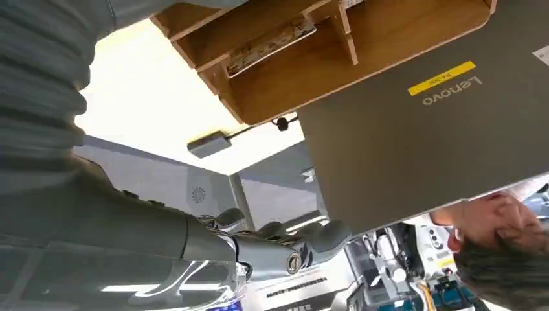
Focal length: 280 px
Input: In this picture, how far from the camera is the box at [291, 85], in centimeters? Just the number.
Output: 21.9
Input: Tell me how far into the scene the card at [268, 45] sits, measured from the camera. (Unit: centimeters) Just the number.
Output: 16.2
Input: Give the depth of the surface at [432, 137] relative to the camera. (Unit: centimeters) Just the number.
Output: 29.6
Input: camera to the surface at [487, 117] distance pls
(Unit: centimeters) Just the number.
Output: 27.9
